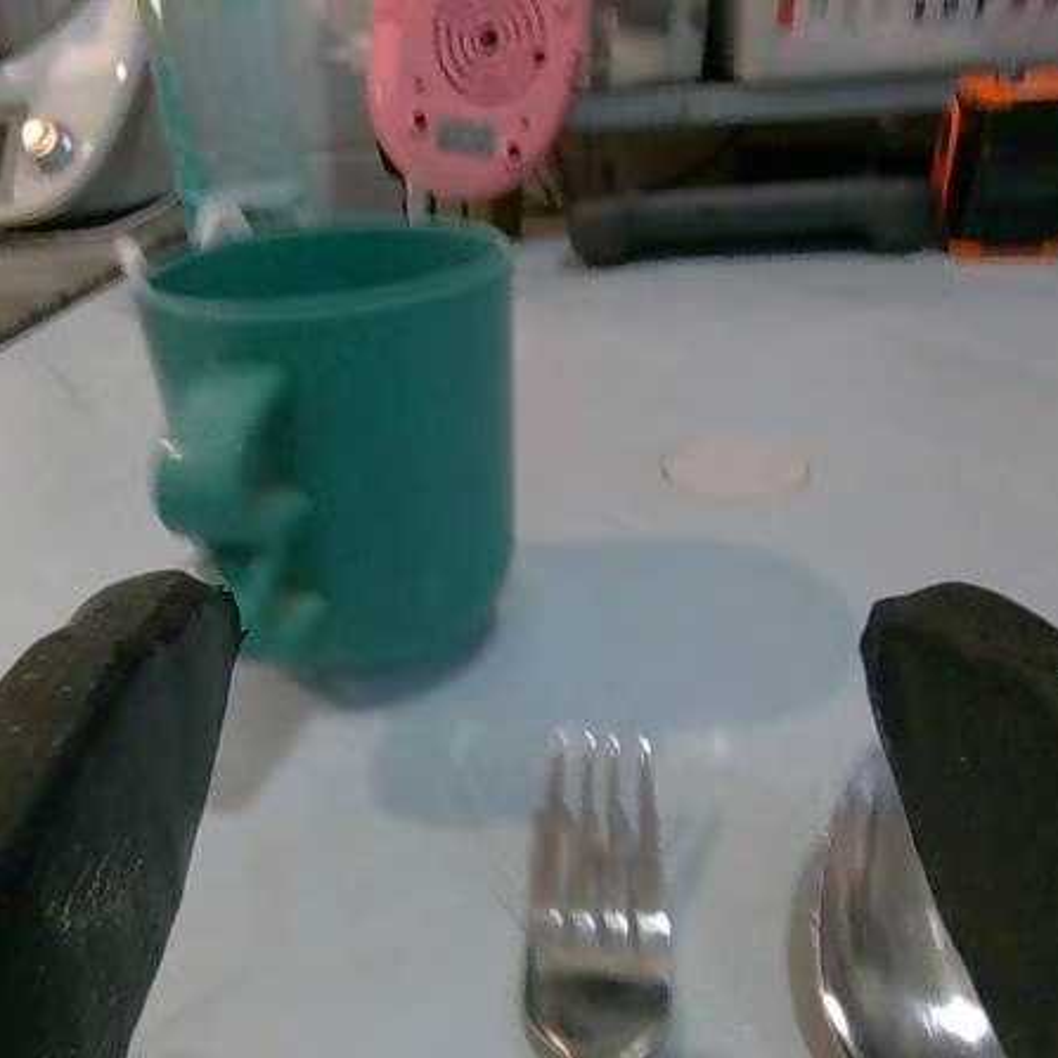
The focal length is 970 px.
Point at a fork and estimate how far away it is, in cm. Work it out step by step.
Location: (600, 959)
Endpoints: (526, 927), (670, 933)
Span in pixels = √((670 − 526)² + (933 − 927)²) = 144 px
Actual span ≈ 2.3 cm
Depth = focal length × actual span / span in pixels = 970 × 2.3 / 144 = 15.5 cm
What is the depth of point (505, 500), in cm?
20.8
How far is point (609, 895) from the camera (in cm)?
16.0
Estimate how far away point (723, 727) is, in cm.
19.8
